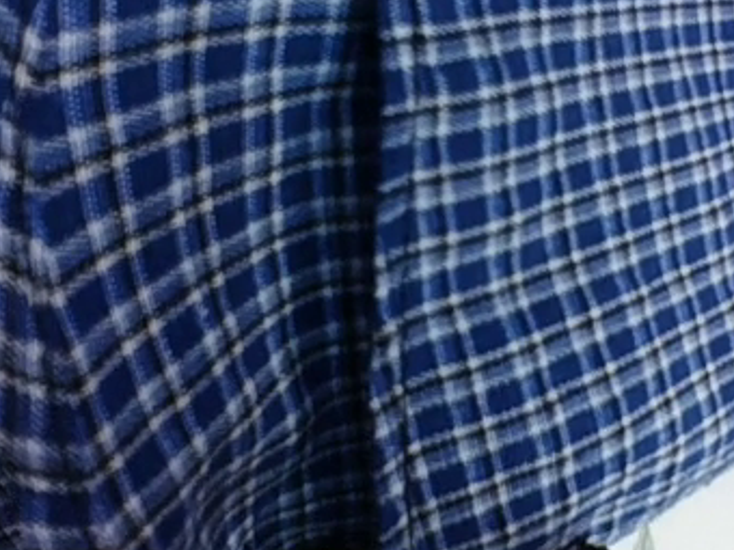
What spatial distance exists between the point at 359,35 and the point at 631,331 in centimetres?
5.8

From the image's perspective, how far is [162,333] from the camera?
0.07 meters

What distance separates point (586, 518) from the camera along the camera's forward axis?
10.2 centimetres

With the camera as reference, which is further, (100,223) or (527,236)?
(527,236)

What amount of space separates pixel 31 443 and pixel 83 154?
0.095ft

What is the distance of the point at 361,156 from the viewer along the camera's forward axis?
8.5cm

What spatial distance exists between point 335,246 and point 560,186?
33 mm

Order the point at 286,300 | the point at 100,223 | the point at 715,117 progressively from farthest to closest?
the point at 715,117 → the point at 286,300 → the point at 100,223

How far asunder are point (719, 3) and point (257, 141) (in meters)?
0.08

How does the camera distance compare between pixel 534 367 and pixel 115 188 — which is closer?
pixel 115 188

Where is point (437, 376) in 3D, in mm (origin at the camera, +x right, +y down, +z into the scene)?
(9, 13, 93)

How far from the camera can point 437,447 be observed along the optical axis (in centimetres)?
9.3

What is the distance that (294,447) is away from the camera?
0.09 metres

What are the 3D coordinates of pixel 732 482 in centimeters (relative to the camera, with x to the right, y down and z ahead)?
(7.7, 4.6, 14.0)

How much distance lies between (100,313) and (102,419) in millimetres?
11

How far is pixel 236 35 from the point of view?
0.229ft

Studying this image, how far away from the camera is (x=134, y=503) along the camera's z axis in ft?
0.24

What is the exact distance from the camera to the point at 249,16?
70 mm

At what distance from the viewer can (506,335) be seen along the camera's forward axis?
97mm

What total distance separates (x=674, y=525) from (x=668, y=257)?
63mm

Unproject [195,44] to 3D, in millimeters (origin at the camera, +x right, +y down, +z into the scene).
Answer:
(-17, -22, 67)

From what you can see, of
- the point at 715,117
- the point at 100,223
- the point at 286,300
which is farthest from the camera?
the point at 715,117

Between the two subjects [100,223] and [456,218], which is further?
[456,218]
